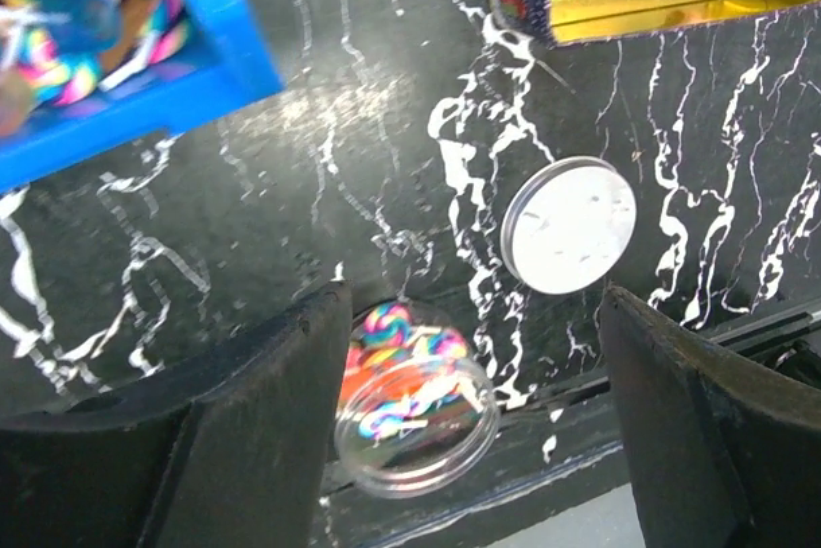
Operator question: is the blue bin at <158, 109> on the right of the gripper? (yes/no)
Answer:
no
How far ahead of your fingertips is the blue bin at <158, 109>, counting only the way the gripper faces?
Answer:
~6.5 cm
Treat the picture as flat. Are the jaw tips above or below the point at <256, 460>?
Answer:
above
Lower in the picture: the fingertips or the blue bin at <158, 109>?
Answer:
the fingertips
